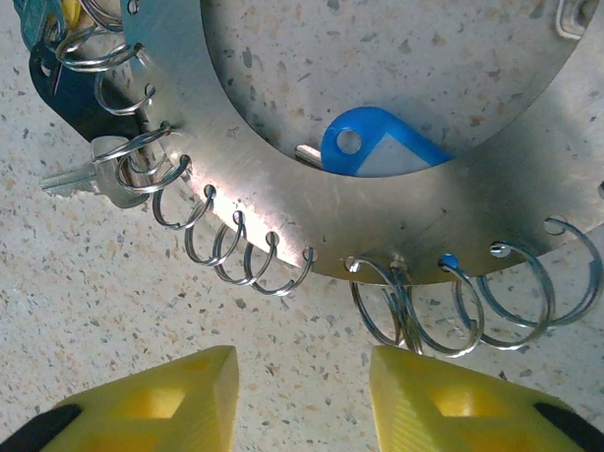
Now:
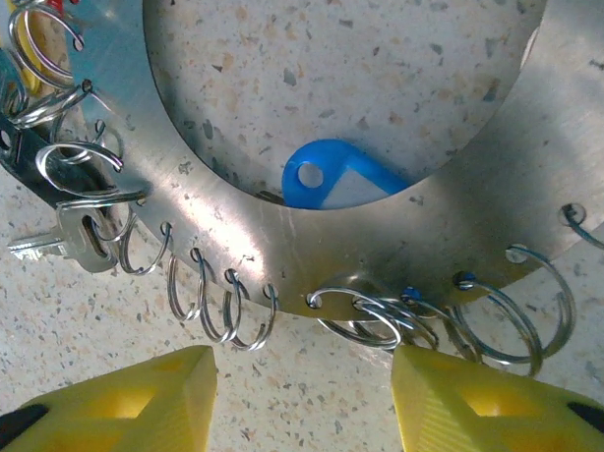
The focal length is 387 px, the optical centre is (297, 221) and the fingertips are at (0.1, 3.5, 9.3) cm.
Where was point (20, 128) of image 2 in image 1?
[59, 58]
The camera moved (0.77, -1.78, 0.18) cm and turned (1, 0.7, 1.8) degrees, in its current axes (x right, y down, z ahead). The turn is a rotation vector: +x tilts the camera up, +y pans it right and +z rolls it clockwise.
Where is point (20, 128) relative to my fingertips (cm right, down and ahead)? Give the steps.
Same point in image 1: (59, 58)
Lens distortion: small
Corrected for the turn = (59, 58) rotated by (-1, -0.7, -1.8) degrees = (49, 72)
Shift in y = 72 − 128 = -56 px
Pixels from centre = 72 − 221 = -149 px
Depth = (focal length × move down − pixels from centre × move ahead) ÷ shift = (387 × (-1.78) − (-149) × 0.18) ÷ (-56) = (-688.86 − (-26.82)) ÷ (-56) = -662.04 ÷ (-56) = 11.8 cm
Right of the camera ≈ -8.6 cm
Down from the camera ≈ -2.9 cm
Offset = (right, down, depth) − fingertips = (-8.6, -2.9, 11.8) − (0.1, 3.5, 9.3) = (-8.7, -6.4, 2.5) cm
Between the fingers? no
